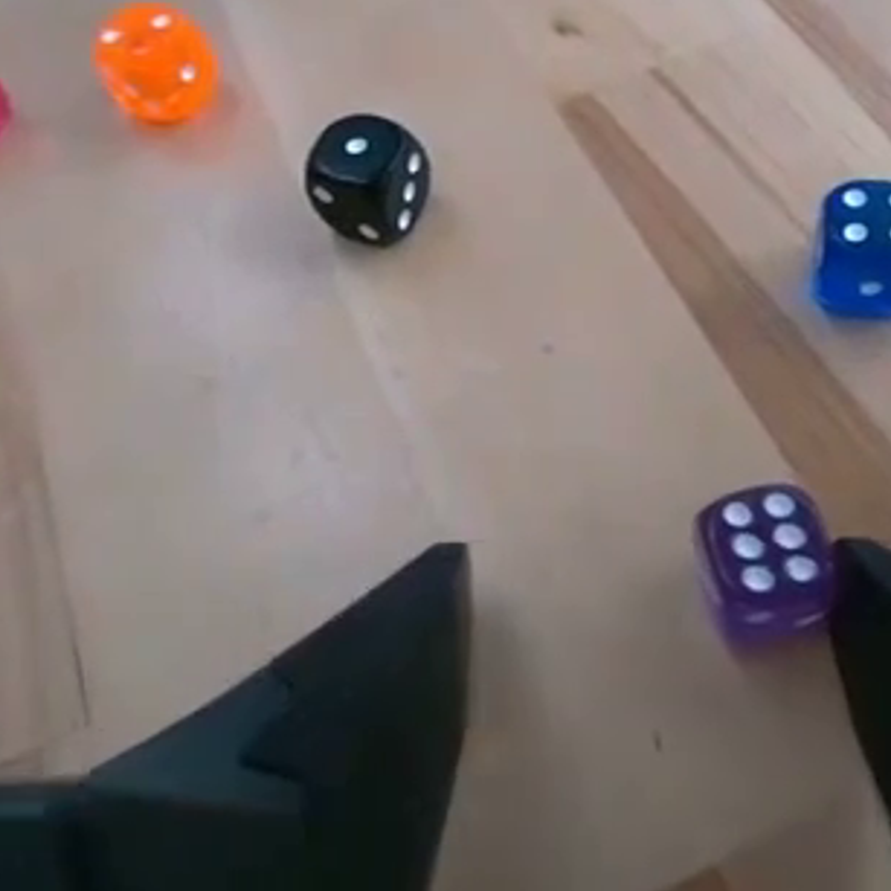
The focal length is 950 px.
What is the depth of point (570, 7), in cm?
17.0
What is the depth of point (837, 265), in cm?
12.6
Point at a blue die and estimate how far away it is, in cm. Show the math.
Position in the image: (875, 216)
Opposite edges: (868, 318), (880, 182)
Apparent size = sqrt((880 - 868)^2 + (318 - 182)^2) = 137 px
Physical size: about 1.8 cm
Depth = focal length * physical size / apparent size = 950 * 1.8 / 137 = 12.5 cm
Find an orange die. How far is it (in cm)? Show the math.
Position in the image: (158, 62)
Opposite edges: (117, 103), (193, 27)
Apparent size = sqrt((193 - 117)^2 + (103 - 27)^2) = 107 px
Physical size: about 1.8 cm
Depth = focal length * physical size / apparent size = 950 * 1.8 / 107 = 16.0 cm
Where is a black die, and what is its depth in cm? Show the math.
Position in the image: (370, 166)
Opposite edges: (307, 158), (426, 198)
Apparent size = sqrt((426 - 307)^2 + (198 - 158)^2) = 126 px
Physical size: about 1.8 cm
Depth = focal length * physical size / apparent size = 950 * 1.8 / 126 = 13.6 cm
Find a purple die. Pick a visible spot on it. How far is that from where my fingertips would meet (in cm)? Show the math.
Where the fingertips would meet: pixel (666, 576), depth: about 10.9 cm
Purple die: pixel (764, 547), depth: about 10.5 cm
Forward = object depth - fingertip depth = 10.5 - 10.9 = -0.4 cm
Right of the fingertips: about 1.1 cm
Down from the fingertips: about -0.4 cm
Straight-line distance = sqrt(forward^2 + right^2 + down^2) = sqrt((-0.4)^2 + 1.1^2 + (-0.4)^2) = 1.2 cm
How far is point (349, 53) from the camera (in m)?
0.169
